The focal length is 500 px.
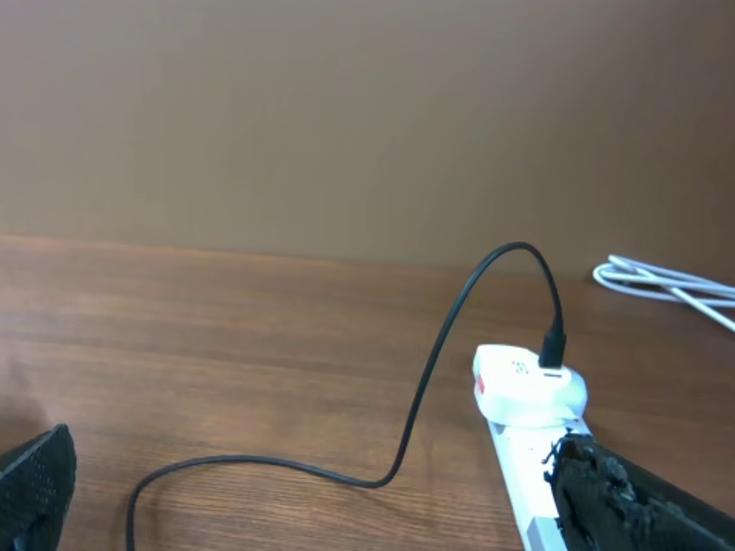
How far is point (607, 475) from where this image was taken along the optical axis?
8.3 cm

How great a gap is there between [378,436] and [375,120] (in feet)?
1.177

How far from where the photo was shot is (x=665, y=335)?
0.542 meters

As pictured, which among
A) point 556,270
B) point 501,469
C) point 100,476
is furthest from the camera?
point 556,270

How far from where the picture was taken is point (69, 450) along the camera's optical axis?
89mm

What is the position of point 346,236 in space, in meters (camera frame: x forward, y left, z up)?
(0.631, 0.028, 0.050)

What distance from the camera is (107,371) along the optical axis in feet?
1.282

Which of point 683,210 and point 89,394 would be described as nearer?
point 89,394

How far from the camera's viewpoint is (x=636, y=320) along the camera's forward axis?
568 mm

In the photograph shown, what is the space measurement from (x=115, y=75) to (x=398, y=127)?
12.94 inches

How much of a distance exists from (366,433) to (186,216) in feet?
1.276

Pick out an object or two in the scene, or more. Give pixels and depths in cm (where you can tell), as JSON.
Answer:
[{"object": "cable", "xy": [421, 386]}, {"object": "socket", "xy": [527, 389], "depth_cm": 34.5}]

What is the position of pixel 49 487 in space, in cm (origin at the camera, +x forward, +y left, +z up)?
(8.0, 5.5, -3.7)

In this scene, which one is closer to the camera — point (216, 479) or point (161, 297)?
point (216, 479)

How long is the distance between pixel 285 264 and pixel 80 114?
302 mm

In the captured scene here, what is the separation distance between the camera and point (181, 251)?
616 millimetres

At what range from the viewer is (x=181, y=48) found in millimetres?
526

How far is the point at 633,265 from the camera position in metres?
0.638
